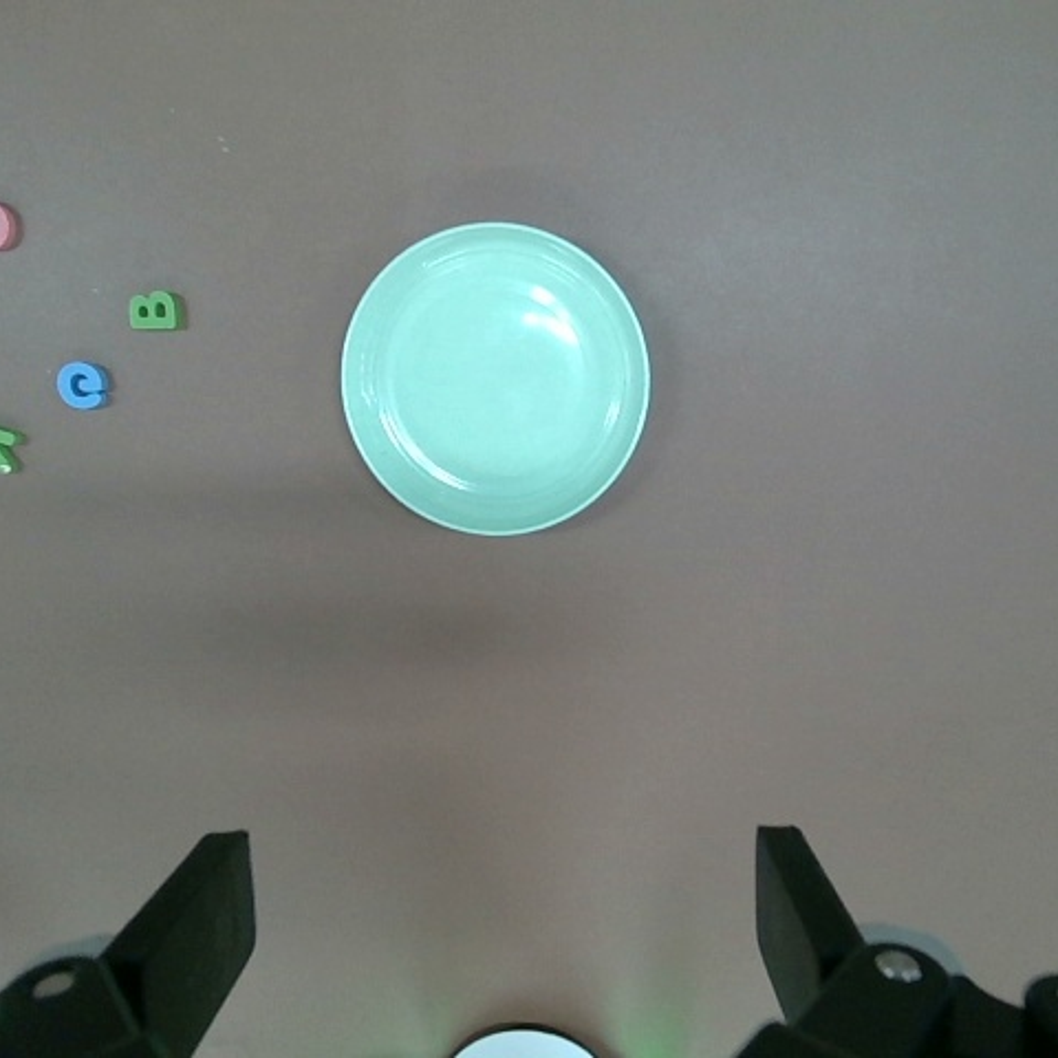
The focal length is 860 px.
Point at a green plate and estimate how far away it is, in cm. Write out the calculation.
Position in the image: (494, 369)
Edges: (495, 223), (495, 534)
Size in pixels = 534 - 223 = 311 px
Real size ≈ 19.8 cm
Distance = focal length × real size / size in pixels = 860 × 19.8 / 311 = 54.8 cm
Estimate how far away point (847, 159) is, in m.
0.536
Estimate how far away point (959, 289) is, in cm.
54.9
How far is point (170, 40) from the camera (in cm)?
53.7
